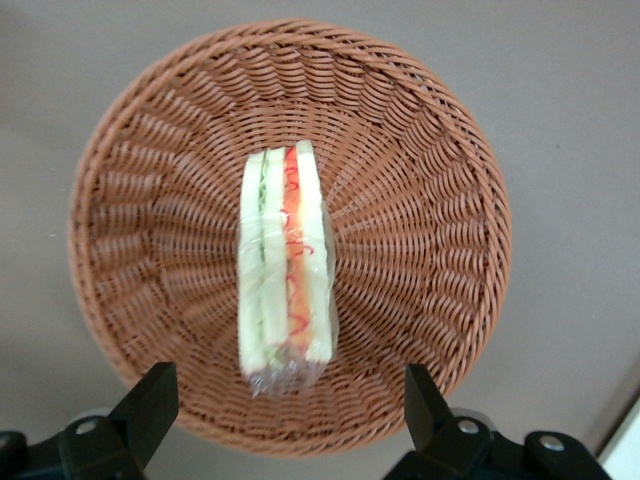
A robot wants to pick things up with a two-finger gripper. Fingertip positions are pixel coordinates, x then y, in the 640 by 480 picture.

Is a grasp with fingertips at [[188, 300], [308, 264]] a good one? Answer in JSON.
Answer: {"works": false, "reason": "slips"}

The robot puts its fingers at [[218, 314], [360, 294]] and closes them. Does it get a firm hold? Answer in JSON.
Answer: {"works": true}

